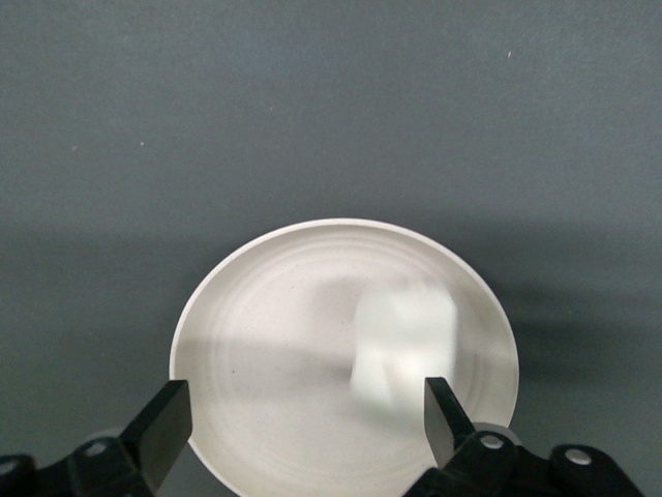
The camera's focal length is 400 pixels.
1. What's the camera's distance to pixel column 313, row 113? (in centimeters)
21.8 cm or so.
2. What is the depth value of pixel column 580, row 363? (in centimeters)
That's 25.2 cm.
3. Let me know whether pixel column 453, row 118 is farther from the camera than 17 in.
No.
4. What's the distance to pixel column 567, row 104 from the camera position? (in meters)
About 0.213 m from the camera.
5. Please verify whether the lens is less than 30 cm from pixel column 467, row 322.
Yes.
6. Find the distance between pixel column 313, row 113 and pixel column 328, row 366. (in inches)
I'd say 5.9 in.
